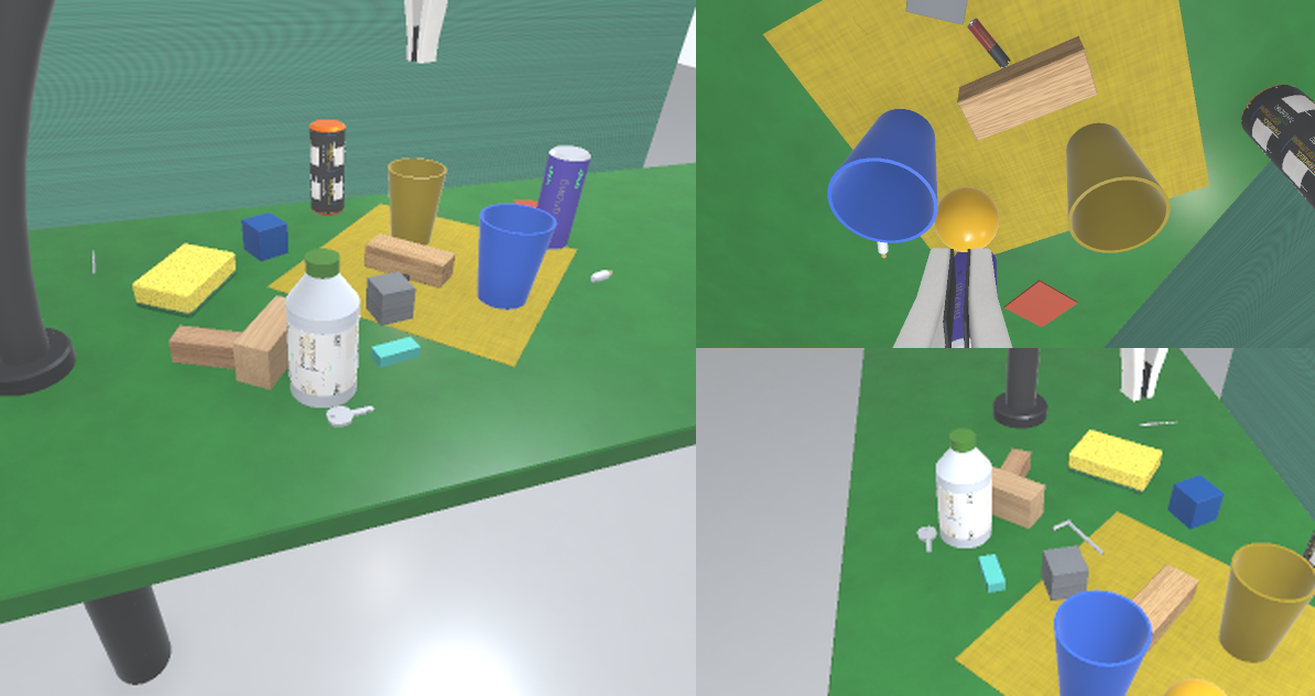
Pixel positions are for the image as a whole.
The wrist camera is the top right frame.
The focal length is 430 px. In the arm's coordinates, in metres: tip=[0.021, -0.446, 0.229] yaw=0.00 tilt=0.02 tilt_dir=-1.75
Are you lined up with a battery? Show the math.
Battery: at (988, 43)
Spot straight below the gripper: (979, 34)
Error right in the picture ~ 0.006 m
Error up in the picture ~ -0.007 m
Picture right, in the arm's axes = (cos(yaw), sin(yaw)) = (cos(0.00), sin(0.00)) = (1.000, 0.000)
Picture up, in the arm's axes = (-sin(yaw), cos(yaw)) = (0.000, 1.000)
Move = error right * picture right + error up * picture up = 0.006 * (1.000, 0.000) + (-0.007) * (0.000, 1.000) = (0.006, -0.007) m
New position = tip + move = (0.021, -0.446) + (0.006, -0.007) = (0.027, -0.453) m
Length of the move = sqrt(0.006**2 + (-0.007)**2) = 0.009 m
Lined up (within 0.02 m)? 0.009 < 0.02, so yes
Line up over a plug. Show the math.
Plug: at (882, 249)
Spot straight below the gripper: (979, 34)
Error right in the picture ~ -0.115 m
Error up in the picture ~ -0.244 m
Picture right, in the arm's axes = (cos(yaw), sin(yaw)) = (cos(0.00), sin(0.00)) = (1.000, 0.000)
Picture up, in the arm's axes = (-sin(yaw), cos(yaw)) = (0.000, 1.000)
Move = error right * picture right + error up * picture up = -0.115 * (1.000, 0.000) + (-0.244) * (0.000, 1.000) = (-0.115, -0.244) m
New position = tip + move = (0.021, -0.446) + (-0.115, -0.244) = (-0.094, -0.690) m
Length of the move = sqrt((-0.115)**2 + (-0.244)**2) = 0.270 m
Lined up already (within 0.02 m)? 0.270 >= 0.02, so no
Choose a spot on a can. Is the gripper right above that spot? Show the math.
Can: at (1301, 146)
Spot straight below the gripper: (979, 34)
Error right in the picture ~ 0.245 m
Error up in the picture ~ -0.054 m
Picture right, in the arm's axes = (cos(yaw), sin(yaw)) = (cos(0.00), sin(0.00)) = (1.000, 0.000)
Picture up, in the arm's axes = (-sin(yaw), cos(yaw)) = (0.000, 1.000)
Move = error right * picture right + error up * picture up = 0.245 * (1.000, 0.000) + (-0.054) * (0.000, 1.000) = (0.245, -0.054) m
New position = tip + move = (0.021, -0.446) + (0.245, -0.054) = (0.266, -0.500) m
Length of the move = sqrt(0.245**2 + (-0.054)**2) = 0.251 m
Lined up (within 0.02 m)? 0.251 >= 0.02, so no
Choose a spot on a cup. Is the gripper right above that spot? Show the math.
Cup: at (888, 187)
Spot straight below the gripper: (979, 34)
Error right in the picture ~ -0.087 m
Error up in the picture ~ -0.130 m
Picture right, in the arm's axes = (cos(yaw), sin(yaw)) = (cos(0.00), sin(0.00)) = (1.000, 0.000)
Picture up, in the arm's axes = (-sin(yaw), cos(yaw)) = (0.000, 1.000)
Move = error right * picture right + error up * picture up = -0.087 * (1.000, 0.000) + (-0.130) * (0.000, 1.000) = (-0.087, -0.130) m
New position = tip + move = (0.021, -0.446) + (-0.087, -0.130) = (-0.066, -0.576) m
Length of the move = sqrt((-0.087)**2 + (-0.130)**2) = 0.156 m
Lined up (within 0.02 m)? 0.156 >= 0.02, so no
